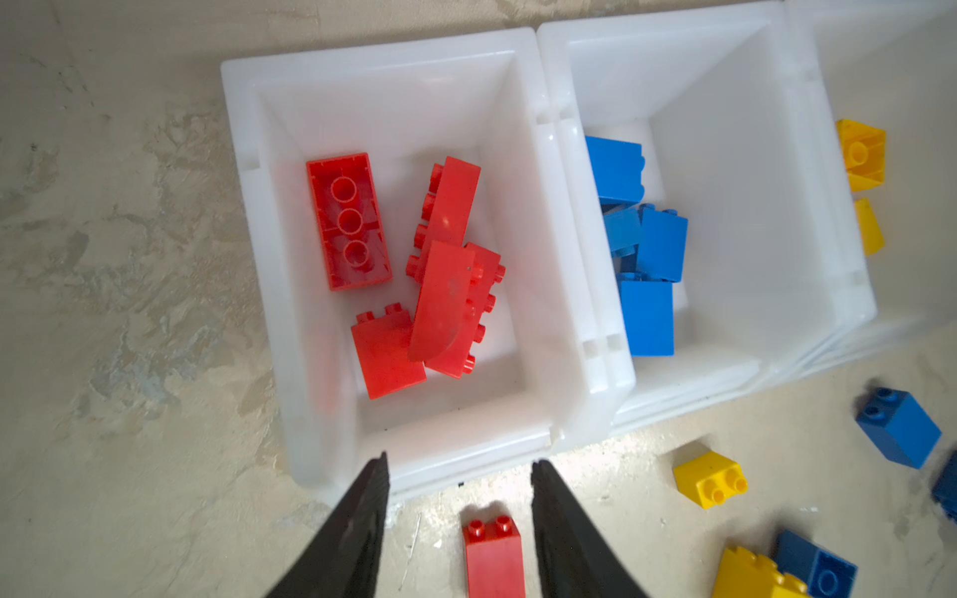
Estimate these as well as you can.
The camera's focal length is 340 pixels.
To line up with the gripper, the small blue brick at (825, 571) must be moved to the left in this image.
Along the image's vertical axis, the yellow lego at (709, 478) is displaced from the small blue brick at (825, 571) in this direction: up.
Increasing the gripper's distance from the yellow lego at (709, 478) requires a lateral move to the left.
